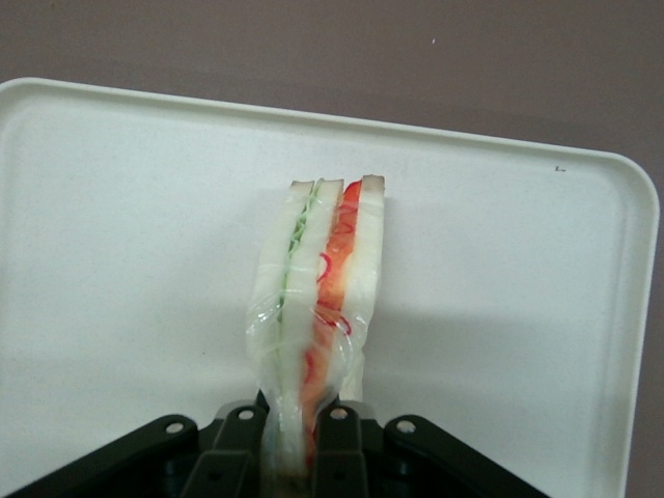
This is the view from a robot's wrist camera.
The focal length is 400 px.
<question>Where along the depth axis is the spot at <186, 144>, counting from the camera?</question>
<answer>approx. 22.4 centimeters</answer>
<question>How far from the camera would you say the spot at <569, 65> is?</question>
<answer>approx. 23.6 centimeters</answer>
<question>Estimate depth: the spot at <572, 218>.</question>
<answer>approx. 23.4 centimeters</answer>
